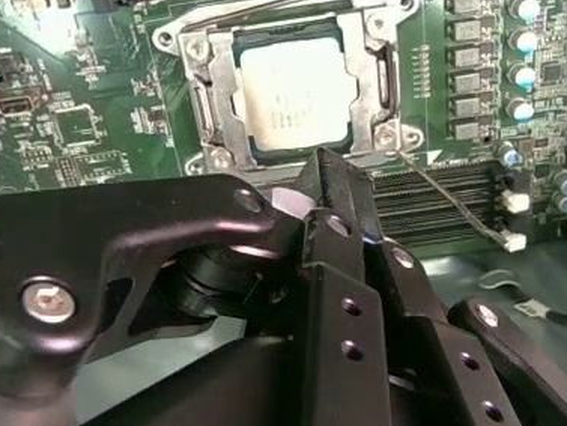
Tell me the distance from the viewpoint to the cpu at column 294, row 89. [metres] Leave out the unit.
0.24
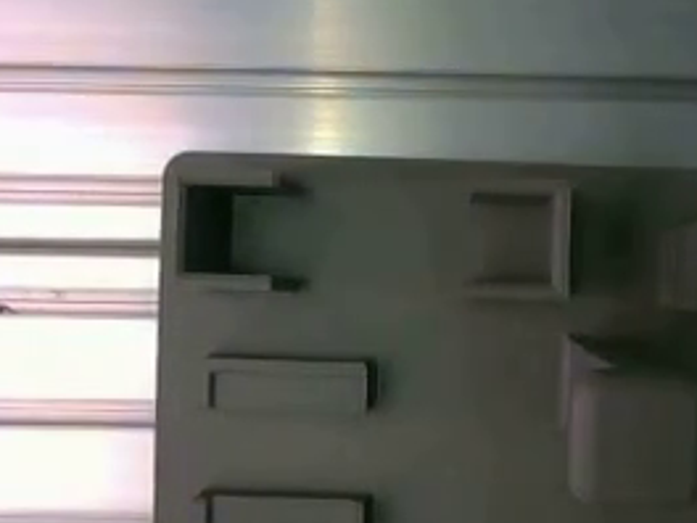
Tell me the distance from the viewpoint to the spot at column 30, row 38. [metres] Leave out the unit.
0.39
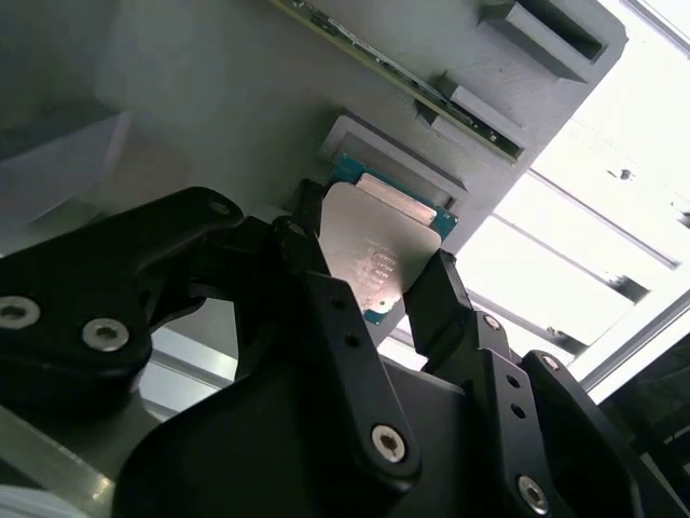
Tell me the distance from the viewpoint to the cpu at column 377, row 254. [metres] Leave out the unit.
0.15
